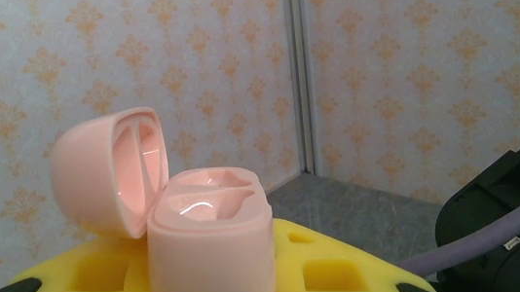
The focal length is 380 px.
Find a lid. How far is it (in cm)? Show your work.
Pixel: (110, 173)
Opposite edges: (99, 118), (122, 236)
Size in pixels = √((122 - 99)² + (236 - 118)²) = 120 px
Actual size ≈ 2.2 cm
Distance = focal length × actual size / size in pixels = 380 × 2.2 / 120 = 7.0 cm
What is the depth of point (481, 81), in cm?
64.7
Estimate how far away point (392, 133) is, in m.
0.785
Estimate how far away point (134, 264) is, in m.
0.071
